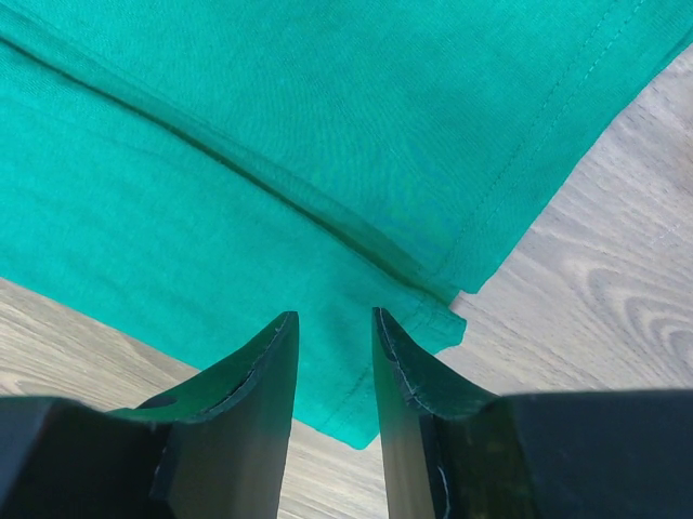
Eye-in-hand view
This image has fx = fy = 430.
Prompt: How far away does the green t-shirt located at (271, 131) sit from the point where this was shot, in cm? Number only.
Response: 14.7

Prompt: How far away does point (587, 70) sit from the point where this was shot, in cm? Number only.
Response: 13.1

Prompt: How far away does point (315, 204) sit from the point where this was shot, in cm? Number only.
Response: 16.0

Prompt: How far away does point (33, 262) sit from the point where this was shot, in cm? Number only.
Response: 18.1

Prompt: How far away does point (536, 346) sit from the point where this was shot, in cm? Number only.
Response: 18.8

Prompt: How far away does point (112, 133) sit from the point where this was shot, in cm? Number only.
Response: 15.4

